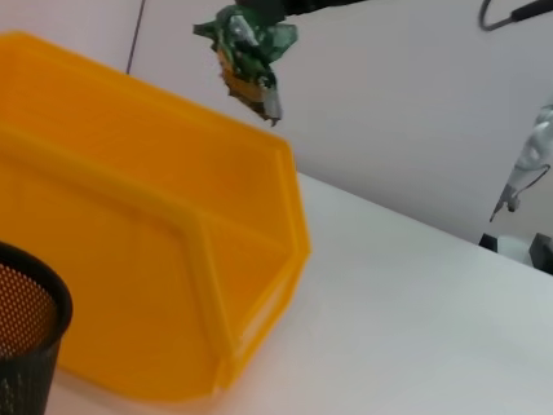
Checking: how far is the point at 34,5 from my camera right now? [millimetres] 640 mm.
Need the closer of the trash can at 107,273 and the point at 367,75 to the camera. The trash can at 107,273.
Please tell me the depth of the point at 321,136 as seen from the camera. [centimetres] 79.9 cm.
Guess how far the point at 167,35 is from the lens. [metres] 0.817 m.
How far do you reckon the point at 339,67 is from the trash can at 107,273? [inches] 18.0 in.
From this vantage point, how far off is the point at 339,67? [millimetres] 770 mm.
